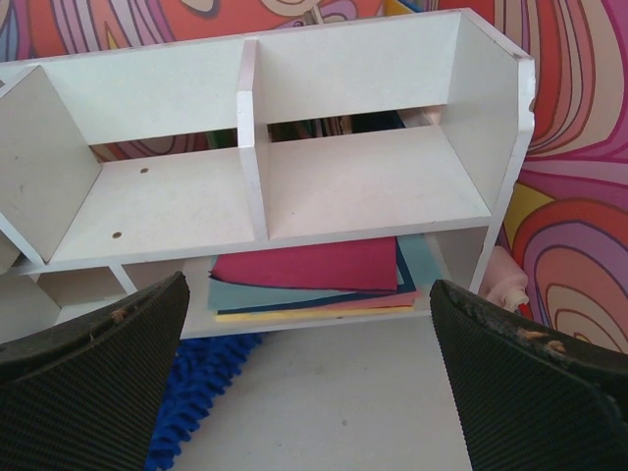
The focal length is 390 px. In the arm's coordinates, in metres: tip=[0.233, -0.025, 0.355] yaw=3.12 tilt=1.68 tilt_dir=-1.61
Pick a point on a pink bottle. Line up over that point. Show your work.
Pink bottle: pixel (504, 282)
Where the gripper would land: (327, 401)
Offset right in the picture ~ 0.220 m
Offset up in the picture ~ 0.225 m
Picture right, in the arm's axes = (cos(yaw), sin(yaw)) = (cos(3.12), sin(3.12)) = (-1.000, 0.022)
Picture up, in the arm's axes = (-sin(yaw), cos(yaw)) = (-0.022, -1.000)
Move = offset right * picture right + offset up * picture up = 0.220 * (-1.000, 0.022) + 0.225 * (-0.022, -1.000) = (-0.225, -0.220) m
Target = tip + move = (0.233, -0.025) + (-0.225, -0.220) = (0.008, -0.245) m
Length of the move = sqrt((-0.225)**2 + (-0.220)**2) = 0.315 m
Lined up already (within 0.02 m)? 0.315 >= 0.02, so no
